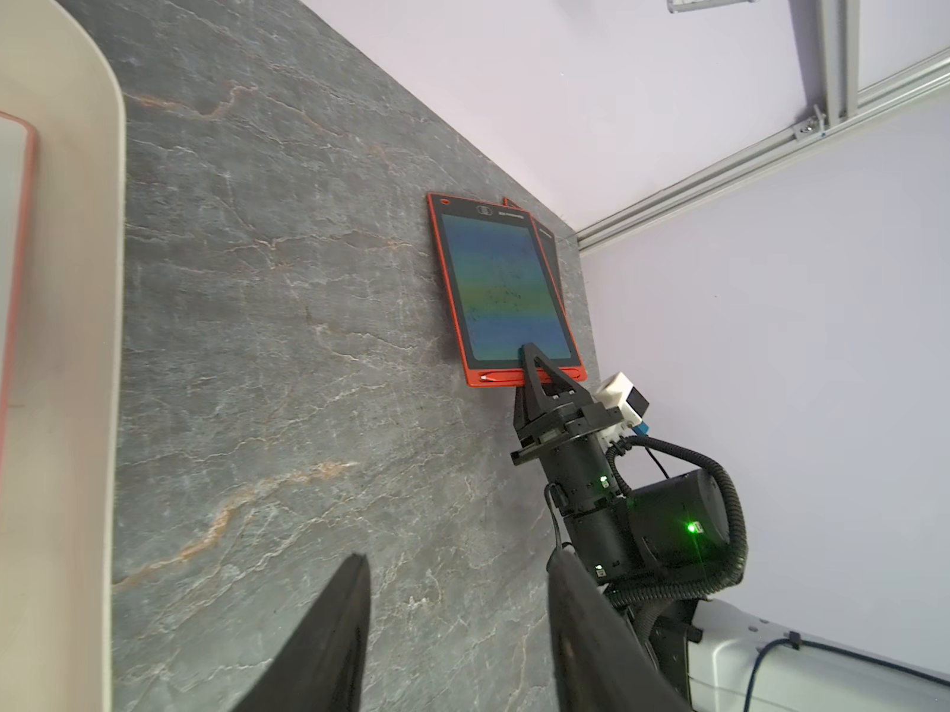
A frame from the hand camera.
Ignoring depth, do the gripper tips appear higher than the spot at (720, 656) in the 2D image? Yes
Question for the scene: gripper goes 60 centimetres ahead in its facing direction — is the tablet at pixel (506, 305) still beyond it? No
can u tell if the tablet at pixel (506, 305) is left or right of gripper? Right
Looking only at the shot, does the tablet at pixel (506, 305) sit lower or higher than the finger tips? Higher
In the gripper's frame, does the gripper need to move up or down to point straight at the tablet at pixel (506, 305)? Down
